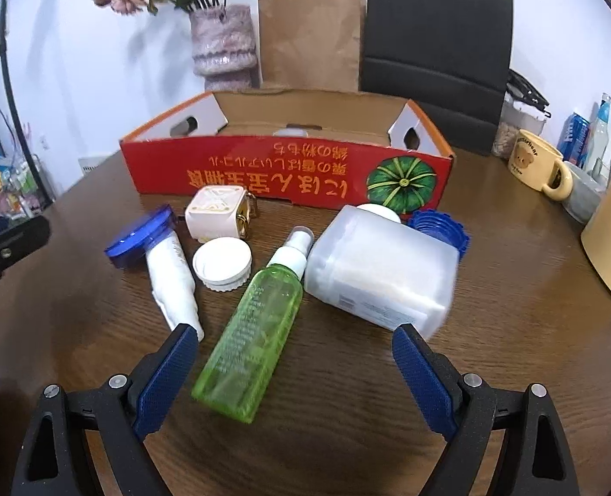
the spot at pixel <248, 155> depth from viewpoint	21cm
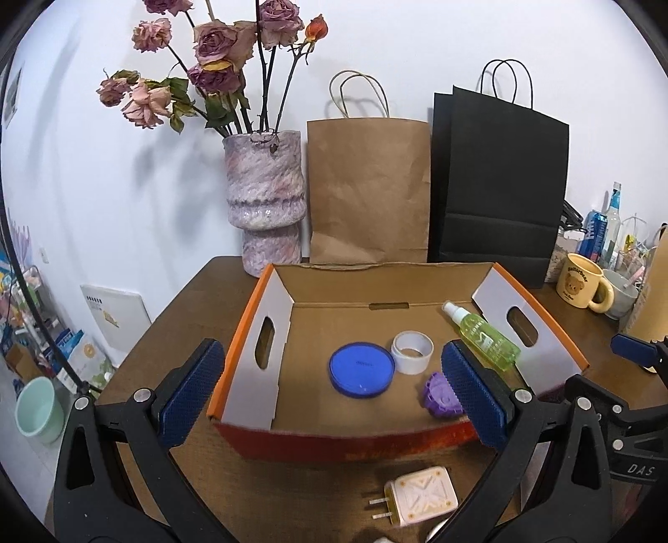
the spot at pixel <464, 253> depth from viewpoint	37cm
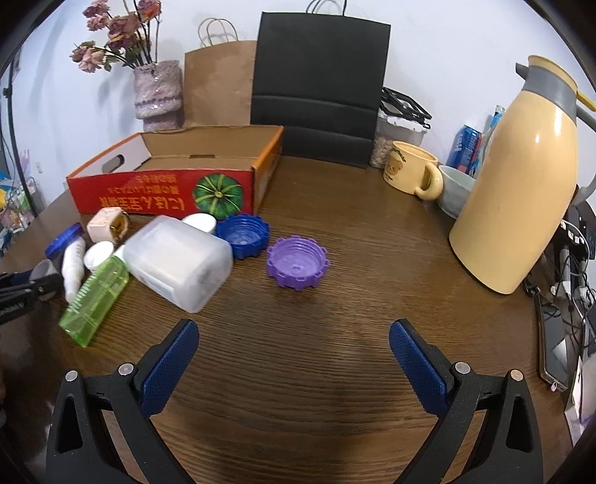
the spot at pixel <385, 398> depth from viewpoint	13cm
